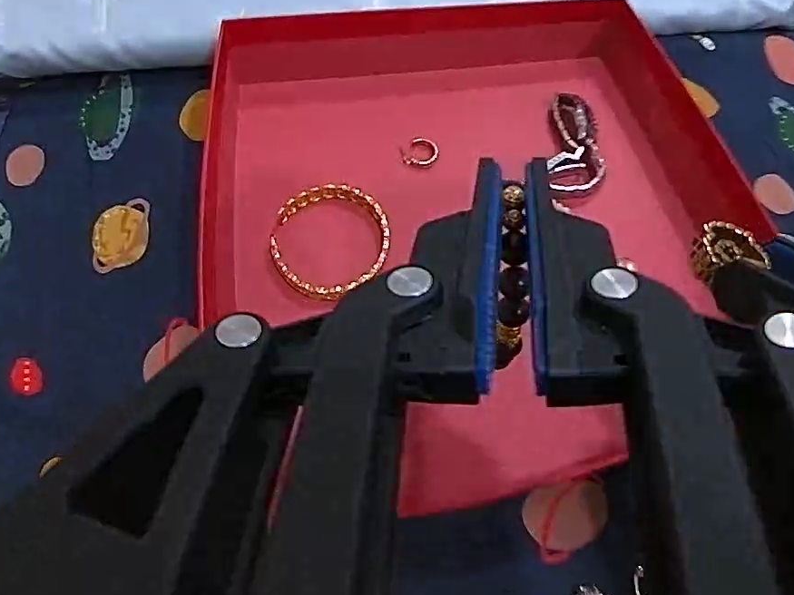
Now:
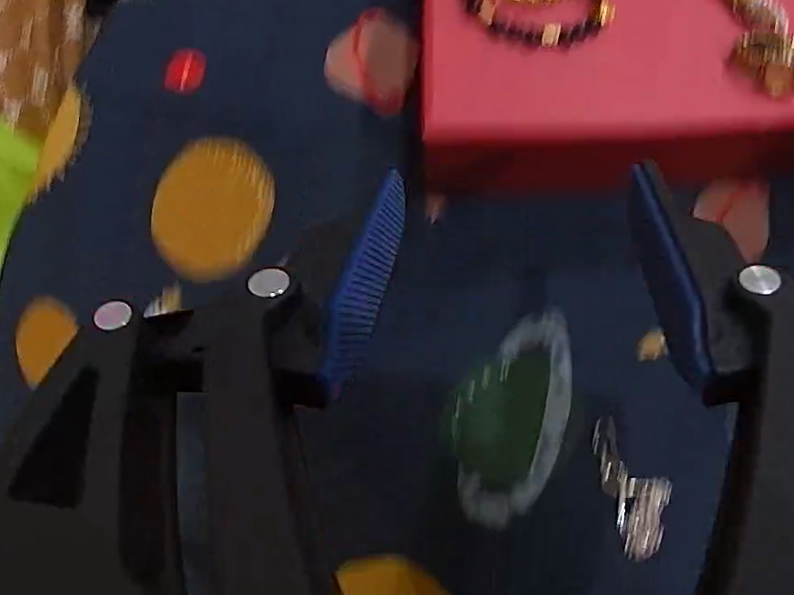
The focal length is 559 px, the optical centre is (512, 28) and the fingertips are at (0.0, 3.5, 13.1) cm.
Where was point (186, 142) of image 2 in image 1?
[42, 451]
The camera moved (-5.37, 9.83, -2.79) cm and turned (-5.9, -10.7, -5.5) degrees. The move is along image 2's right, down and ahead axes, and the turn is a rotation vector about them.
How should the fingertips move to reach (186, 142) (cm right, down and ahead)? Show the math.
Same point in image 1: (42, 451)
Lens distortion: too large to triangulate
Estimated depth ≈ 19.8 cm
Right of the camera ≈ -13.4 cm
Down from the camera ≈ 4.7 cm
Offset = (right, down, depth) − fingertips = (-13.4, 4.7, 19.8) − (0.0, 3.5, 13.1) = (-13.4, 1.2, 6.7) cm
Between the fingers? no
